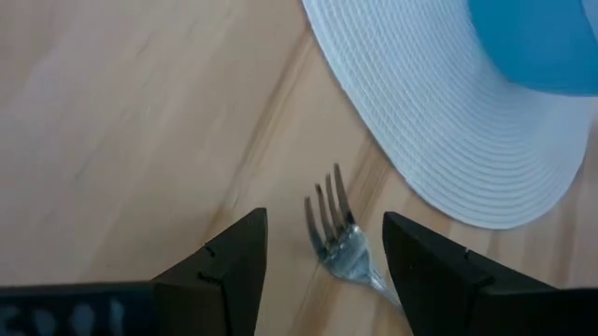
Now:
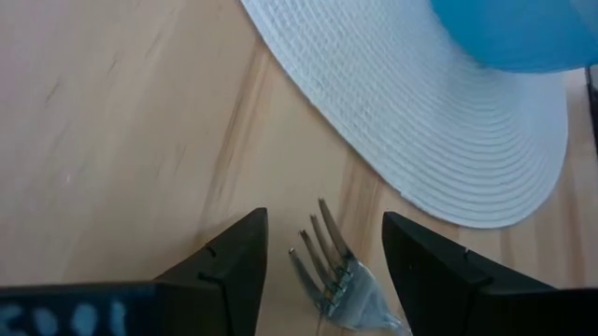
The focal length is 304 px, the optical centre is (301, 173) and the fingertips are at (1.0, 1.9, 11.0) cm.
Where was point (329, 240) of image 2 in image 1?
[336, 201]
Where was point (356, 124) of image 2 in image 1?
[377, 112]
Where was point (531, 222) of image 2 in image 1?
[525, 231]
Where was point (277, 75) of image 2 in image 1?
[317, 58]
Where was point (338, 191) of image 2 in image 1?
[351, 167]
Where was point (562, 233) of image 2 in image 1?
[554, 247]
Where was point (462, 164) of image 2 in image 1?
[469, 166]
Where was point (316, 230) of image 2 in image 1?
[328, 188]
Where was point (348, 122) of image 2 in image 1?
[371, 109]
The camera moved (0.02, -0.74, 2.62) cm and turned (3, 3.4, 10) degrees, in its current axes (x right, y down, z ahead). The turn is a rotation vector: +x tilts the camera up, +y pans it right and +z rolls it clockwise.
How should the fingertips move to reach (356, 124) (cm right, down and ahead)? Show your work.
Match in image 1: (377, 112)
Lens distortion: small
Corrected for the turn = (377, 112) rotated by (-3, -3.4, -10) degrees = (347, 119)
Shift in x = 347 - 356 = -9 px, too small to triangulate
Depth by eye ≈ 15.2 cm
Right of the camera = (x - centre x) * depth / focal length = (356 - 301) * 15.2 / 304 = 2.8 cm
Down from the camera = (y - centre y) * depth / focal length = (124 - 173) * 15.2 / 304 = -2.4 cm
From the fingertips = (right, down, depth) - fingertips = (2.8, -2.4, 15.2) - (1.0, 1.9, 11.0) = (1.8, -4.3, 4.2) cm
Between the fingers? no
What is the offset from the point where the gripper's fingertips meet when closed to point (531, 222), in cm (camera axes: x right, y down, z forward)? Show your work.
Match in image 1: (525, 231)
Lens distortion: small
Corrected for the turn = (525, 231) rotated by (-3, -3.4, -10) degrees = (508, 208)
Shift in x = 508 - 531 = -23 px
Pixels from centre = 508 - 301 = 207 px
Depth = (focal length * move right - pixels from centre * move ahead) / shift = (304 * 0.02 - 207 * 2.62) / (-23) = (6.08 - 542.34) / (-23) = -536.26 / (-23) = 23.3 cm
Right of the camera ≈ 17.9 cm
Down from the camera ≈ 3.8 cm
From the fingertips = (right, down, depth) - fingertips = (17.9, 3.8, 23.3) - (1.0, 1.9, 11.0) = (16.9, 1.9, 12.3) cm
Between the fingers? no
